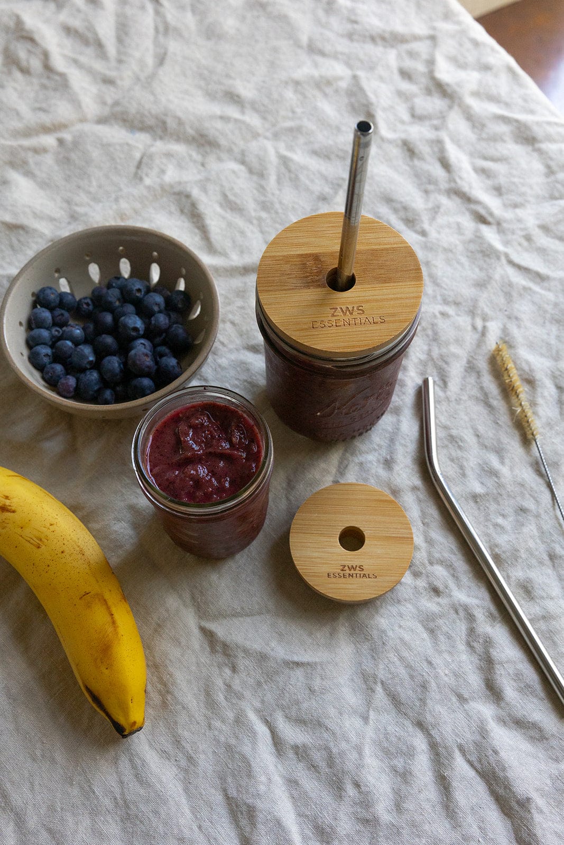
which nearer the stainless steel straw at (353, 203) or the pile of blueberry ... The stainless steel straw.
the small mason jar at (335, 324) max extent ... 123mm.
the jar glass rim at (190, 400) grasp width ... 77mm.
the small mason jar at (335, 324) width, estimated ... 87mm.
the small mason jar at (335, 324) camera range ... 508mm.
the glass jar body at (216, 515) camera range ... 505mm.
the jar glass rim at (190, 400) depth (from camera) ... 539mm.
